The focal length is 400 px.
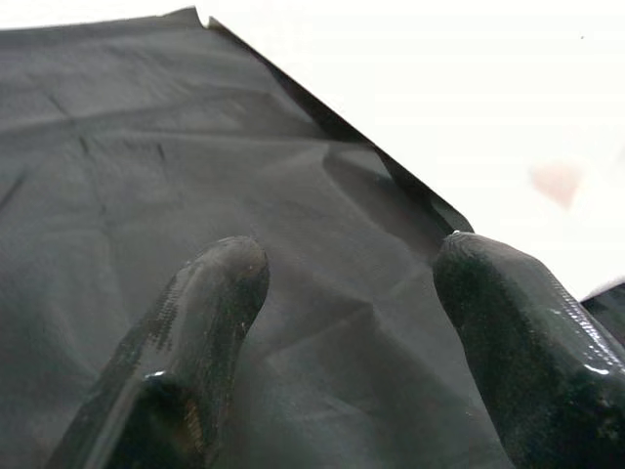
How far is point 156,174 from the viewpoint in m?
0.25

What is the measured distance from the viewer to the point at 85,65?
1.211 ft

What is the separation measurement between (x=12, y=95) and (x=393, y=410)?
14.99 inches

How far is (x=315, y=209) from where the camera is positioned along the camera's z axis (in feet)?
0.74

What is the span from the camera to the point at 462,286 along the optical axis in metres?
0.09

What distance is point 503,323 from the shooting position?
2.72 inches

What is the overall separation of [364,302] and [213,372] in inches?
4.91

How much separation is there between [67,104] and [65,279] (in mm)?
206

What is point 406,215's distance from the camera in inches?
8.76

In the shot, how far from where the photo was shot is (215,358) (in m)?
0.07

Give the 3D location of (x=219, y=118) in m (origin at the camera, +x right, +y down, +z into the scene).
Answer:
(-0.073, -0.089, 0.302)

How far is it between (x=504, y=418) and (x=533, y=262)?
2.9cm

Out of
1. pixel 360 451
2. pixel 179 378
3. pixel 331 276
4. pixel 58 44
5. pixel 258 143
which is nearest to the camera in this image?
pixel 179 378

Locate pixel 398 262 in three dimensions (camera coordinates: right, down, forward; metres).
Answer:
(0.043, 0.014, 0.200)

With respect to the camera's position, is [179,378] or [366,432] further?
[366,432]

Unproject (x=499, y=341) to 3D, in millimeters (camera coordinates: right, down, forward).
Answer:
(33, 19, 70)

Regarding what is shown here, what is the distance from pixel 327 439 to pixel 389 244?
104 millimetres

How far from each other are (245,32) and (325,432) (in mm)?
371

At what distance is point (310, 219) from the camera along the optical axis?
0.721ft

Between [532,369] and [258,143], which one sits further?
[258,143]

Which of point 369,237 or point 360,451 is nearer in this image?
point 360,451

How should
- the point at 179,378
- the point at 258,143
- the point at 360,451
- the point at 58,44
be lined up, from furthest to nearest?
1. the point at 58,44
2. the point at 258,143
3. the point at 360,451
4. the point at 179,378

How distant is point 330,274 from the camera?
0.636 ft
